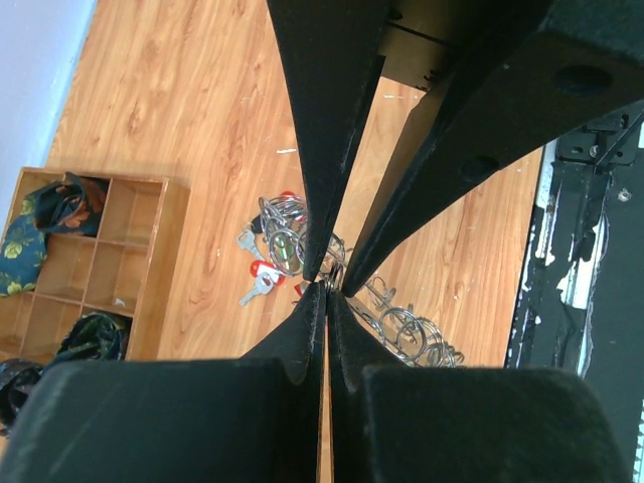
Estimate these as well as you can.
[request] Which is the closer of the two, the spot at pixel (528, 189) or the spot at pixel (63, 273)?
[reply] the spot at pixel (528, 189)
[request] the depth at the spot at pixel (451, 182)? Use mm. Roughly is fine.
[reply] 93 millimeters
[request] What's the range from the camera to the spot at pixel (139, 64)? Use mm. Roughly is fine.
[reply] 599 millimeters
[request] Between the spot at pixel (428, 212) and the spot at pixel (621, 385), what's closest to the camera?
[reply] the spot at pixel (428, 212)
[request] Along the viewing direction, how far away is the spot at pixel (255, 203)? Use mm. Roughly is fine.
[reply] 501 millimeters
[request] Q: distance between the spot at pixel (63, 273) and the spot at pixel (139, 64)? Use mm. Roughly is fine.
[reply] 331 millimeters
